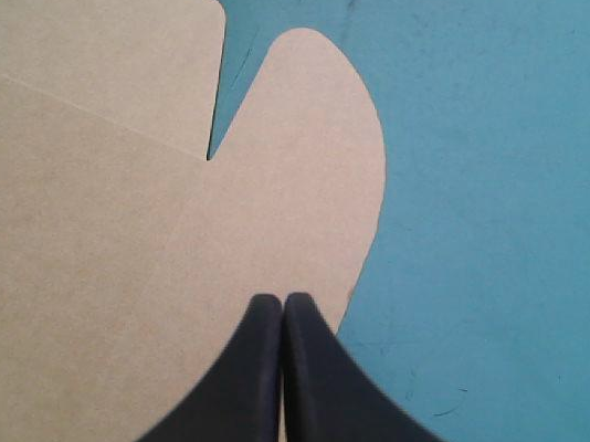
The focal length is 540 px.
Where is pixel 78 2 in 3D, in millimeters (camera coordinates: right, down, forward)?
(-129, -130, 317)

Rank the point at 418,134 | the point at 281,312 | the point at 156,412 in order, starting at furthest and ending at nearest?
1. the point at 418,134
2. the point at 156,412
3. the point at 281,312

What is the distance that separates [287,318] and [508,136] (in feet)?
0.819

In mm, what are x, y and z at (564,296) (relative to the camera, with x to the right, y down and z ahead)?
(139, 39, 294)

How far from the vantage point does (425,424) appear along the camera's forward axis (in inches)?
10.95

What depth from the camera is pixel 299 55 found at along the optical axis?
320mm

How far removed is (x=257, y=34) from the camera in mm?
322

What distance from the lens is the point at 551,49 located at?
326 millimetres

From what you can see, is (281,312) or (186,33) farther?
(186,33)

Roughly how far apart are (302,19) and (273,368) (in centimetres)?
27.6

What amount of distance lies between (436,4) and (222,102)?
0.144 m

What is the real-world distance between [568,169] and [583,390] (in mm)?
115

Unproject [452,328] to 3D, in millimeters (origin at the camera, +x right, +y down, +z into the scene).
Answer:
(80, 55, 289)

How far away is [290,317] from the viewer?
0.106 meters

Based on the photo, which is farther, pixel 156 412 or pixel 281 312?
pixel 156 412

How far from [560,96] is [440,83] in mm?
68

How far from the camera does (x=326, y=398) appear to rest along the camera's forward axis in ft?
0.263

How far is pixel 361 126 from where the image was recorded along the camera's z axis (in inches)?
12.24

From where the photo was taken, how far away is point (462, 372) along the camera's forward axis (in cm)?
28.4

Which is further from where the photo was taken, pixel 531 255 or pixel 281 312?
pixel 531 255

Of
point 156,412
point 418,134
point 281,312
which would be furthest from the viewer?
point 418,134

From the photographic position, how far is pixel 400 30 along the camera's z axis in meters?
0.326

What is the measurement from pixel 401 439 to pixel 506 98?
11.33 inches
